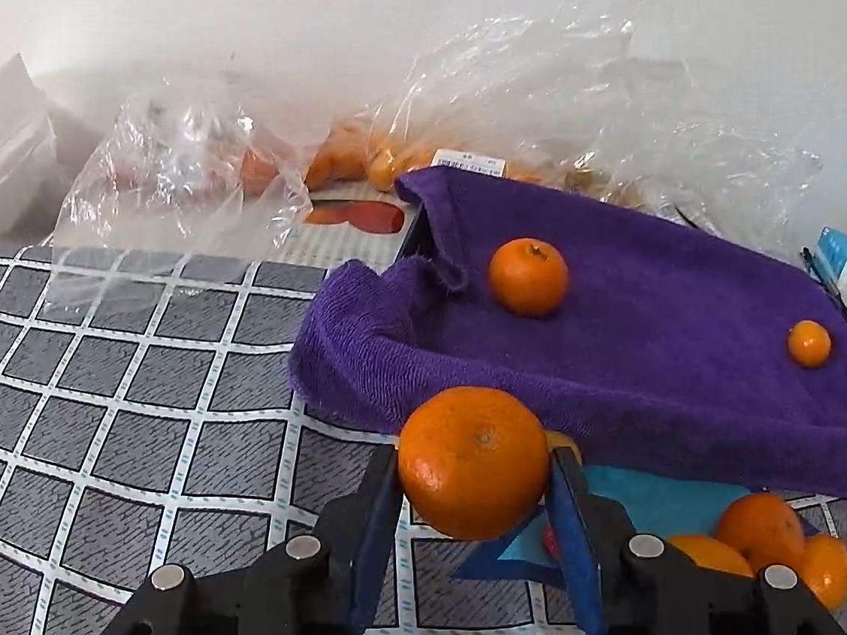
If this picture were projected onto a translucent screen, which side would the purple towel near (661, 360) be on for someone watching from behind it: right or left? Left.
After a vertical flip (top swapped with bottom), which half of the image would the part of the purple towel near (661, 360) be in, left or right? Right.
